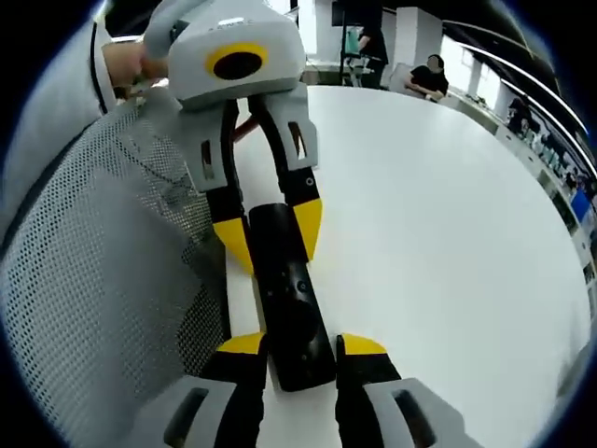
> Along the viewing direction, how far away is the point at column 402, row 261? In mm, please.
160 mm
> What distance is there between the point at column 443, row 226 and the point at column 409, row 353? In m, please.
0.147 m
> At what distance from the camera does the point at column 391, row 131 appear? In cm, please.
32.3 cm
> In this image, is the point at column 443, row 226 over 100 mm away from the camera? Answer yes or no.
Yes
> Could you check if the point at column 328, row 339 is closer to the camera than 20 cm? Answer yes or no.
Yes
